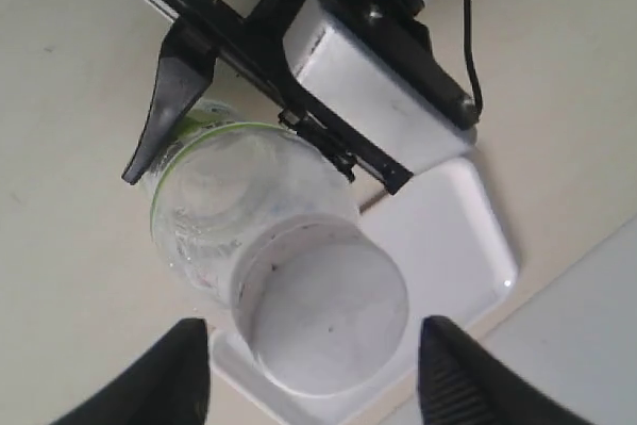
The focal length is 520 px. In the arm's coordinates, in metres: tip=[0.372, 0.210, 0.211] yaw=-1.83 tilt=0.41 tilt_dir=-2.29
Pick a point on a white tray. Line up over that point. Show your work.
White tray: pixel (437, 228)
Where the gripper would land: (282, 294)
Gap right in the picture ≈ 0.212 m
Gap up in the picture ≈ -0.150 m, ignoring height (the point only appears above the landing spot because of the viewpoint)
Picture right, in the arm's axes = (cos(yaw), sin(yaw)) = (cos(-1.83), sin(-1.83)) = (-0.256, -0.967)
Picture up, in the arm's axes = (-sin(yaw), cos(yaw)) = (0.967, -0.256)
Move = gap right × picture right + gap up × picture up = 0.212 × (-0.256, -0.967) + (-0.150) × (0.967, -0.256) = (-0.199, -0.167) m
Target = tip + move = (0.372, 0.210) + (-0.199, -0.167) = (0.173, 0.043) m
Length of the move = √((-0.199)² + (-0.167)²) = 0.260 m
Already lined up (within 0.02 m)? 0.260 ≥ 0.02, so no
